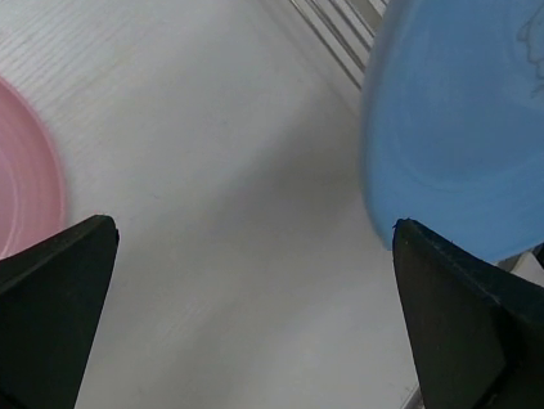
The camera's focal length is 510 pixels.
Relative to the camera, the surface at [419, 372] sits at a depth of 0.125 m.
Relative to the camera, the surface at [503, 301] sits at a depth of 0.084 m.
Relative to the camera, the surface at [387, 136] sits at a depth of 0.165 m.
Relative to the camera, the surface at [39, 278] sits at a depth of 0.104 m.
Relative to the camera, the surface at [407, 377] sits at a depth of 0.468 m.
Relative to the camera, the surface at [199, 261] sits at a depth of 0.381 m.
